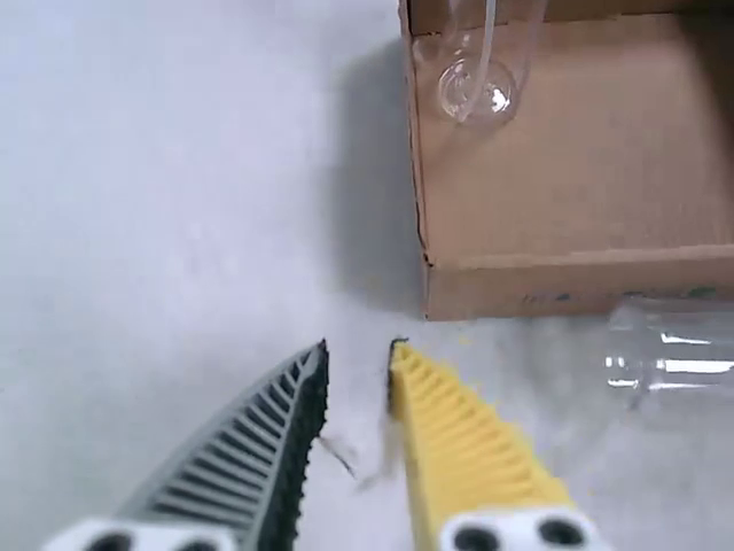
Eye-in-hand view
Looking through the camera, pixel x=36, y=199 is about 0.246 meters away.
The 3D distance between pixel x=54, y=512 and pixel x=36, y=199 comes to 0.142 meters.
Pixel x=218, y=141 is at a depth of 0.246 meters.
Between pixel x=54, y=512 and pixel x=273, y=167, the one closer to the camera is pixel x=54, y=512.
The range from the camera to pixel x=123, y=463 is 0.191 meters.
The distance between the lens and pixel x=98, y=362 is 0.208 meters.
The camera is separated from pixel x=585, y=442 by 0.173 meters.
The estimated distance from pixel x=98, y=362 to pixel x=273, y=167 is 0.110 meters.
